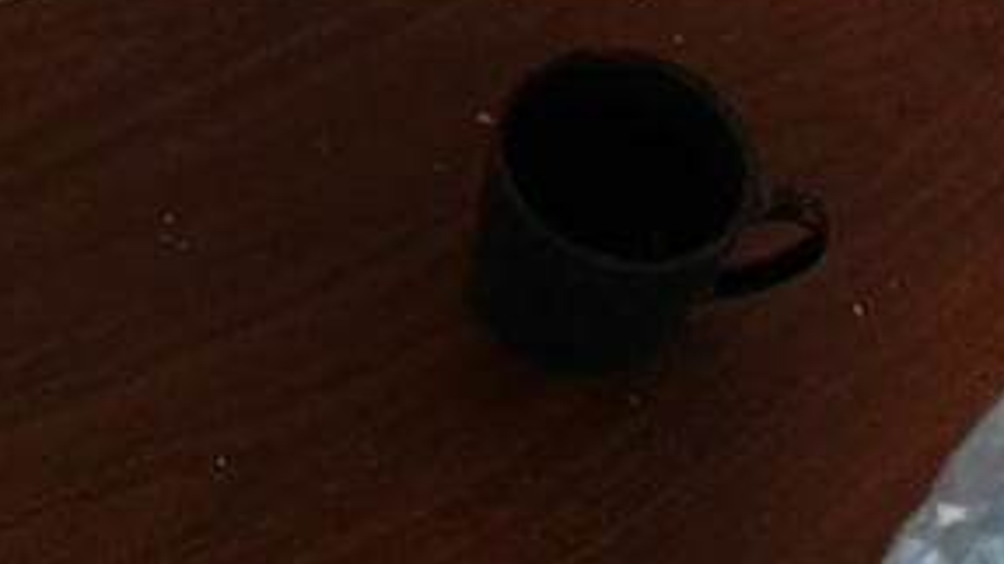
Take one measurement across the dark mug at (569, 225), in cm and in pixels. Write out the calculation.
Real size ~ 10.6 cm
Endpoints: (473, 277), (742, 133)
Size in pixels = sqrt((742 - 473)**2 + (277 - 133)**2) = 305 px
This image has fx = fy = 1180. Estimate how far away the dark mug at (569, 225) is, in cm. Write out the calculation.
Distance = focal length * real size / size in pixels = 1180 * 10.6 / 305 = 41.0 cm
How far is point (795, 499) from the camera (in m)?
0.41
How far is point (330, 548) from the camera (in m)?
0.37
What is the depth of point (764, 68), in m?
0.54
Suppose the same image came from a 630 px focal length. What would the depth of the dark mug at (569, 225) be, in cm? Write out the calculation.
Distance = focal length * real size / size in pixels = 630 * 10.6 / 305 = 21.9 cm
